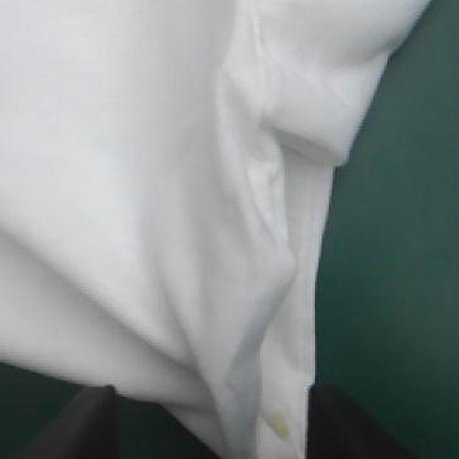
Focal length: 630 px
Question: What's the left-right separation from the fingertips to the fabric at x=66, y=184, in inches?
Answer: Left: 1.4 in

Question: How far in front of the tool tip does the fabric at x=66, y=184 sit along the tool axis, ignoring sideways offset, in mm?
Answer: Approximately 55 mm

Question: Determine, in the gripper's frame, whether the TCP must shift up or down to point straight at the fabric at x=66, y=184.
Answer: Up

